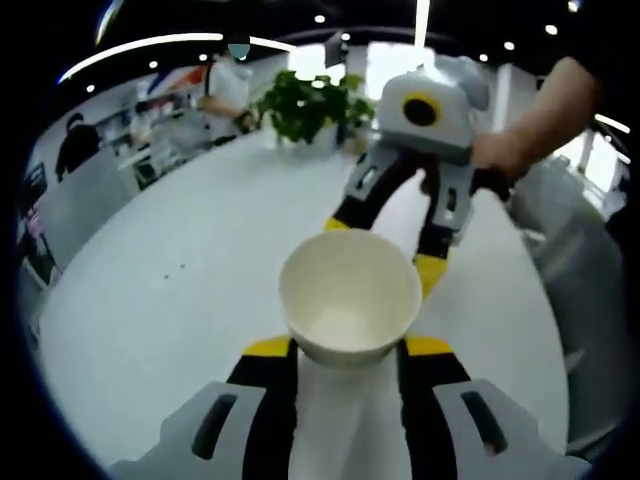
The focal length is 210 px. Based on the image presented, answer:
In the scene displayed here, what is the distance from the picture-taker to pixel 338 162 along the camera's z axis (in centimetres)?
60.2

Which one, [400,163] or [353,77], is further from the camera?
[353,77]

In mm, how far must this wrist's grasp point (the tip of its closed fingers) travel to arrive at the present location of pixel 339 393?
90

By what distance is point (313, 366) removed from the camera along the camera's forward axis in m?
0.180

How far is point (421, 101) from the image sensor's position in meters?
0.110

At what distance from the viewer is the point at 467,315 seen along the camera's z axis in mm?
221

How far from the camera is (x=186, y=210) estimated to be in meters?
0.398

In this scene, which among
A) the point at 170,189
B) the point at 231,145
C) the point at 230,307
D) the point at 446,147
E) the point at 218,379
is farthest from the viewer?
the point at 231,145

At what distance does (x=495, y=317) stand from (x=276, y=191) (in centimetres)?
47.4

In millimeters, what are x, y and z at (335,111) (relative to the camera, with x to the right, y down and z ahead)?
(-23, -404, 548)

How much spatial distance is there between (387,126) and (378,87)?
4.940 m

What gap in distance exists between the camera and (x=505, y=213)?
16.70 inches

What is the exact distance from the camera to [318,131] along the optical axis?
0.582m

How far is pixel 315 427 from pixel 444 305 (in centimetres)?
19.8

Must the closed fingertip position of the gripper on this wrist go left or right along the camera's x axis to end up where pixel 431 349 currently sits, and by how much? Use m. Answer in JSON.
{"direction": "right", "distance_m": 0.045}

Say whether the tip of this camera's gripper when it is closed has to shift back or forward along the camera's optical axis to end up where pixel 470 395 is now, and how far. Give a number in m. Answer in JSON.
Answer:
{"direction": "back", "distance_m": 0.073}

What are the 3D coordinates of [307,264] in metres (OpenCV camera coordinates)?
(-0.019, 0.009, 0.110)

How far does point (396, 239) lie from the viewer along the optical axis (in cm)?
32.9

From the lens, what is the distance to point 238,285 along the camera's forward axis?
25.1 centimetres

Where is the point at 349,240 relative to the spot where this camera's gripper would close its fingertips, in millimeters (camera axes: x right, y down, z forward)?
(6, -54, 0)

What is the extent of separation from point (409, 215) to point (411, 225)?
3.4 centimetres

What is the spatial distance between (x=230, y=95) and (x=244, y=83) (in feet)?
0.474

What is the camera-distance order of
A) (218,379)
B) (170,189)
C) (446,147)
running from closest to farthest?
1. (446,147)
2. (218,379)
3. (170,189)

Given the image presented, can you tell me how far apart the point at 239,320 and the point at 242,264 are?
0.304 ft

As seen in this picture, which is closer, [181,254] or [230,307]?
[230,307]

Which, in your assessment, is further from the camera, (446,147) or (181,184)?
(181,184)

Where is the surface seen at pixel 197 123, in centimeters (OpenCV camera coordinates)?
(-168.0, -141.8, 172.3)
